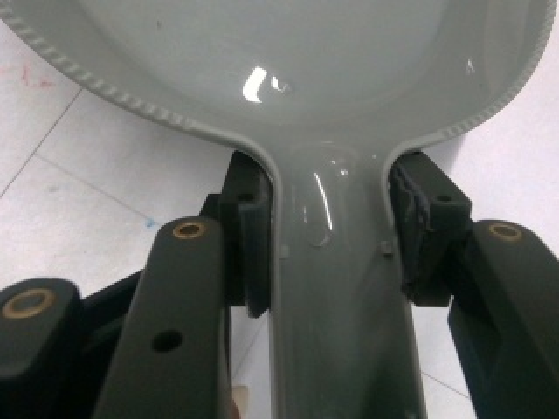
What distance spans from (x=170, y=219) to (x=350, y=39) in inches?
3.42

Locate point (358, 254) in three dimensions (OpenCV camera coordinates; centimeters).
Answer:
(1.9, 1.0, 8.8)

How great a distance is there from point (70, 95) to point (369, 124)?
10.0 centimetres

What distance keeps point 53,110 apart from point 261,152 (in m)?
0.083

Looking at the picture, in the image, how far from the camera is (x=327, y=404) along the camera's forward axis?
77 mm

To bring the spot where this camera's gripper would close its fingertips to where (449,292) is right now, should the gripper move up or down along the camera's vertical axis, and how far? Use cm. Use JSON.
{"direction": "down", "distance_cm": 2.4}

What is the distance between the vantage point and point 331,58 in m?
0.126

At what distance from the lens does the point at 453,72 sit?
121 millimetres

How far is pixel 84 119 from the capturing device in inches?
5.16

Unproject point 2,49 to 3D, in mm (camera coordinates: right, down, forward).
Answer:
(-91, -53, 129)

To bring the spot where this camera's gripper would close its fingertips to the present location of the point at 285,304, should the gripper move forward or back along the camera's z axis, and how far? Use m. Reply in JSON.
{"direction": "back", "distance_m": 0.022}

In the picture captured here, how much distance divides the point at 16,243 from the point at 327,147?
10.1 cm

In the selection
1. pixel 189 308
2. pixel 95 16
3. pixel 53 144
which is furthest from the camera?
pixel 53 144

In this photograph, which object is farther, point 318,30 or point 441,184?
point 318,30

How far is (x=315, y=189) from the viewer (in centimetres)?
9.5

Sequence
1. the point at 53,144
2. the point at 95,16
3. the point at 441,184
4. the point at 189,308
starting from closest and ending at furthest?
the point at 189,308, the point at 441,184, the point at 95,16, the point at 53,144

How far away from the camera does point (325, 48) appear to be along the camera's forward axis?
12.6cm

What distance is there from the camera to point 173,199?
0.133 metres

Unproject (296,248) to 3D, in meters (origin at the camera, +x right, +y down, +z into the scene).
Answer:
(0.004, 0.009, 0.089)

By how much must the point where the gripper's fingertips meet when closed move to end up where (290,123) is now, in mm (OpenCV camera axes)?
(-7, -22, 9)

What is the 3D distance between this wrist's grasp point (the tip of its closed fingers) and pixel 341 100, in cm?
3.7

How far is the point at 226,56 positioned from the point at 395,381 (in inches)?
3.97

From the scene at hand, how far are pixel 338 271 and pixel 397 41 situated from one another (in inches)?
3.57

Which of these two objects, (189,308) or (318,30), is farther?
(318,30)

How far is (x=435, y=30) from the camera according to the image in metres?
0.134

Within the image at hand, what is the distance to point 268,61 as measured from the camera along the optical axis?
0.121 m

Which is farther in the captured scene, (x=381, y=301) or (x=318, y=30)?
(x=318, y=30)
